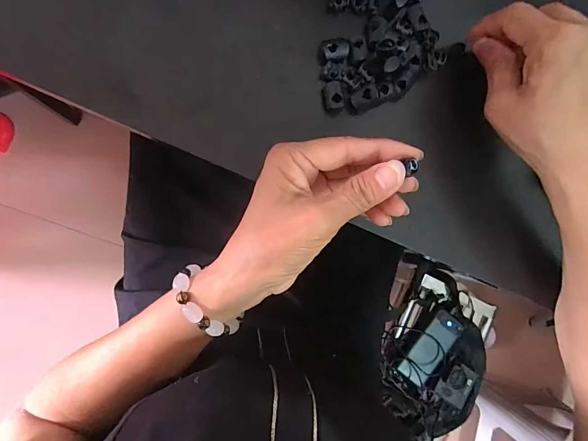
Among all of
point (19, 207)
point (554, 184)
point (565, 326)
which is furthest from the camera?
point (19, 207)

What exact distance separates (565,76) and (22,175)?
1.041 metres

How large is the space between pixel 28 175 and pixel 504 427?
134.7 centimetres

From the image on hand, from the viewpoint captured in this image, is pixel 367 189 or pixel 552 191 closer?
pixel 367 189

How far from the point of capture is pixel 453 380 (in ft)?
2.260

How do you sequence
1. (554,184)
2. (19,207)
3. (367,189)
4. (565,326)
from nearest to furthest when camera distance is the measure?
(367,189)
(554,184)
(565,326)
(19,207)

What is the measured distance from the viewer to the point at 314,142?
225 mm

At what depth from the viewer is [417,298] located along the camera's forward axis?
73.6 centimetres

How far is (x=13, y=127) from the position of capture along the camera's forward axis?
2.805 feet

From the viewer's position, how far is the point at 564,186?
0.232 meters

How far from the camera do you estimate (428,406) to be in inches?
27.07

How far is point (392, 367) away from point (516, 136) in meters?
0.577

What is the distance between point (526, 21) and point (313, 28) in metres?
0.142

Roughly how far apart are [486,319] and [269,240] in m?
0.724

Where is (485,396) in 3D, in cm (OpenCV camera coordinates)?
(54.6, 49.9, 102.3)

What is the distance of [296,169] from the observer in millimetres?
219

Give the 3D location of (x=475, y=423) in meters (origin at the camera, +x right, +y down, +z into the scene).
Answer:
(0.506, 0.565, 1.005)

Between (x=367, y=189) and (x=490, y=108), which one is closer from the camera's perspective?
(x=367, y=189)

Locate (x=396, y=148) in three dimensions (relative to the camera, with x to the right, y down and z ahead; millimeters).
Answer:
(62, -43, 217)

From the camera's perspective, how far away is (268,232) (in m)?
0.207

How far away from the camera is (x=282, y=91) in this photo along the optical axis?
0.923 ft

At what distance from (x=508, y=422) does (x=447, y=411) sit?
39.9 centimetres

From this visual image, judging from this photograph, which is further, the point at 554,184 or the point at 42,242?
the point at 42,242
